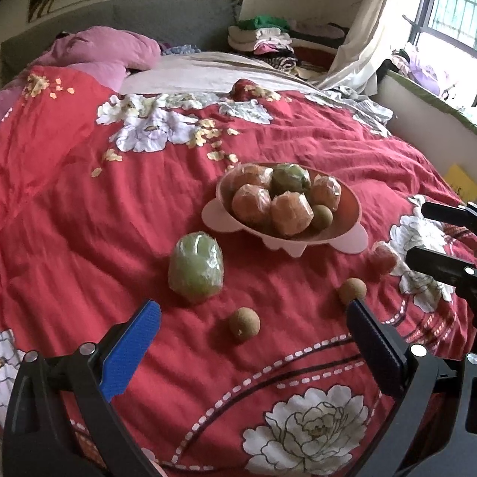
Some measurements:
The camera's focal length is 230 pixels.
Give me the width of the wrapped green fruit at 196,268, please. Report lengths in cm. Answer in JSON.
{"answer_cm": 4}
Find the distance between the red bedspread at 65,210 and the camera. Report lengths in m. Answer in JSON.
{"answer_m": 0.19}
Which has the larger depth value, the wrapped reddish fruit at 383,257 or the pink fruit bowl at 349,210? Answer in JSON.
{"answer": "pink fruit bowl"}
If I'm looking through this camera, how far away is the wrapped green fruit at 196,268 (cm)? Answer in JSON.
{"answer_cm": 16}
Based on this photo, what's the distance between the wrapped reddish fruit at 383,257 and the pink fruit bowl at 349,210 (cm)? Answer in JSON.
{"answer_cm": 6}
